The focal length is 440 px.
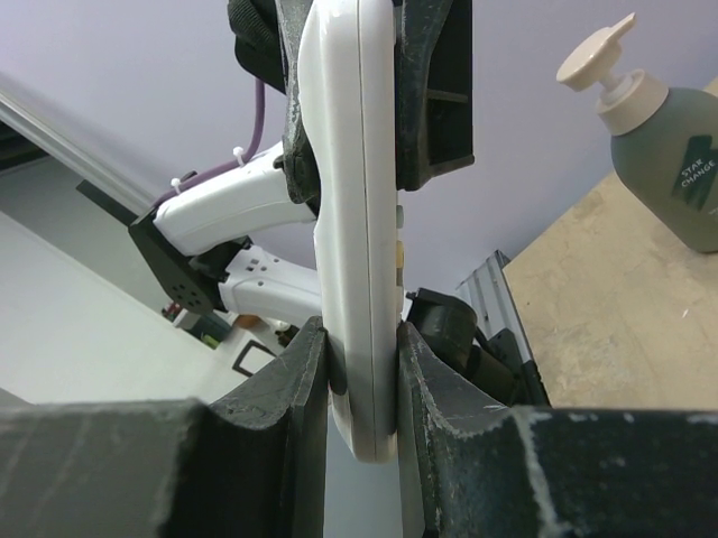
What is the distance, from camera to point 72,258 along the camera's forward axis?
2692 millimetres

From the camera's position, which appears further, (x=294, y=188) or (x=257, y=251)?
(x=257, y=251)

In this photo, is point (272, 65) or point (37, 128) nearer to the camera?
point (272, 65)

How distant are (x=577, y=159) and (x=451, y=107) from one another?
1.756 ft

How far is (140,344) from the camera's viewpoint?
2.563 meters

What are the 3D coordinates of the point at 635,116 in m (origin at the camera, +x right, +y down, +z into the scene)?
(0.201, -0.120, 0.327)

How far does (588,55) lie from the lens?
1.036ft

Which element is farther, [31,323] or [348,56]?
[31,323]

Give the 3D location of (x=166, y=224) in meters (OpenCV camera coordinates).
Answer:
(-0.184, -0.047, 0.401)

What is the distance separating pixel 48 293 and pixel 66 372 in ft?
1.698

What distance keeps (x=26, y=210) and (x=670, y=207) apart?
133.96 inches

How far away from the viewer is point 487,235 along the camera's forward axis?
69.8cm

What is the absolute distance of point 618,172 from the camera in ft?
1.211

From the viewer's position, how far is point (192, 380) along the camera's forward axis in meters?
2.586

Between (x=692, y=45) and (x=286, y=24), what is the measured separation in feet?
2.023

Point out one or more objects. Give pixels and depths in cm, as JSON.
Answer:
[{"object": "remote", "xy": [357, 224], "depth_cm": 9.9}, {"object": "green pump bottle", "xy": [665, 140], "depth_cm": 32.6}]

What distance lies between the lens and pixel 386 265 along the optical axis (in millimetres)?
104

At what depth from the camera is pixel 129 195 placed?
0.702m
